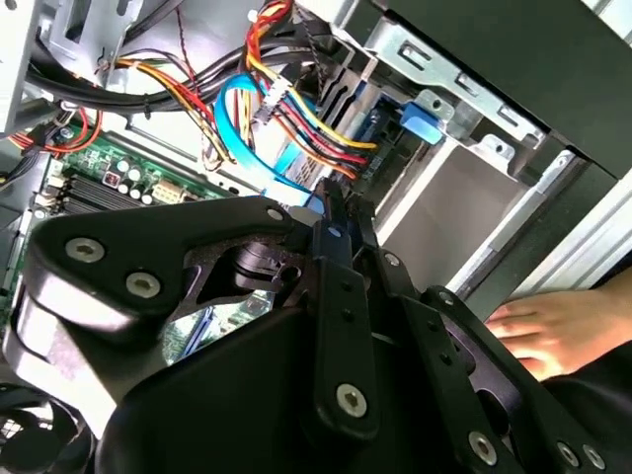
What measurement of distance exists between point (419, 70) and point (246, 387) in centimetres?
12.6

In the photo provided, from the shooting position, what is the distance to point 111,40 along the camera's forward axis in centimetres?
22.4

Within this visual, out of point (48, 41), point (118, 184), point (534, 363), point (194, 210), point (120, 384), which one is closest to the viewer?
point (120, 384)

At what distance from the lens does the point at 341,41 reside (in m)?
0.25

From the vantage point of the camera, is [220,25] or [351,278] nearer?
[351,278]

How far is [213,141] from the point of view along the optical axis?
23.7 cm

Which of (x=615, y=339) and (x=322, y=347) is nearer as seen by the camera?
(x=322, y=347)

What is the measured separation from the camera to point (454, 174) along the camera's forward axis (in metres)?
0.27

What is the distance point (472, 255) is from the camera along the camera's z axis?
0.615ft

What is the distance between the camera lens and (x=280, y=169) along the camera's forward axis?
0.25 meters

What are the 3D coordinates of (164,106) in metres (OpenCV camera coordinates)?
(-0.095, -0.082, 0.246)

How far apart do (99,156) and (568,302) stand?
47.6 centimetres

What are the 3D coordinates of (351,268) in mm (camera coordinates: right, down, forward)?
(10, 9, 109)

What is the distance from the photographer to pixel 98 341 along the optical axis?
0.220 feet

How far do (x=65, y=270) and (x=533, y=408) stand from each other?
3.89 inches

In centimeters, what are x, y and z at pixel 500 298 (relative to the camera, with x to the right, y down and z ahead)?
(9.1, 3.1, 19.1)

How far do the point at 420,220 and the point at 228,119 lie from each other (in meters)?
0.17

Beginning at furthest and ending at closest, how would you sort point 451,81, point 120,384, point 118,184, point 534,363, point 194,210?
point 534,363 > point 118,184 > point 451,81 > point 194,210 > point 120,384

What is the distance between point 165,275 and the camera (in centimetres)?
7.3

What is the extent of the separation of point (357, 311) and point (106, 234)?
0.176 ft

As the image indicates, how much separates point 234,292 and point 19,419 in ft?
1.14

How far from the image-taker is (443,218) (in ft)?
0.84
